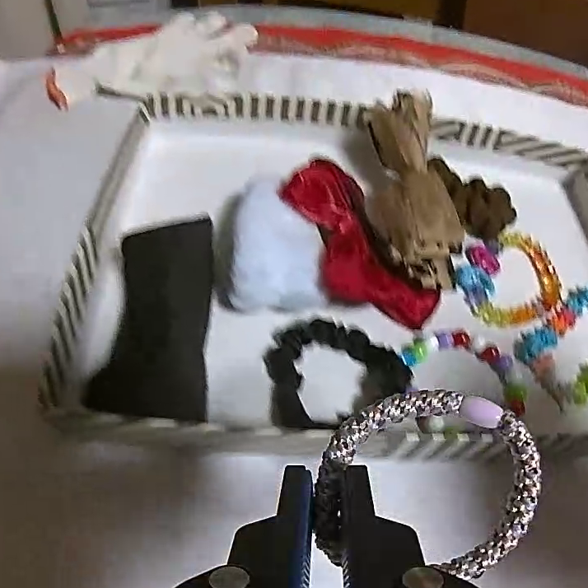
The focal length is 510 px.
In the camera's image, would moving the black scrunchie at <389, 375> straight to the left head it toward the white puff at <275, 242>?
[A] no [B] yes
[B] yes
If the image is read out row by row starting from the top, is the black scrunchie reached after the white puff?
[A] no [B] yes
[B] yes
Which would a vertical shutter slit moving right-to-left across the frame expose last, the white puff or the black scrunchie?
[A] the white puff [B] the black scrunchie
[A] the white puff
Suppose the left side of the image were blacked out. Would the part of the striped tray at <188, 153> be hidden?
[A] yes [B] no
[A] yes
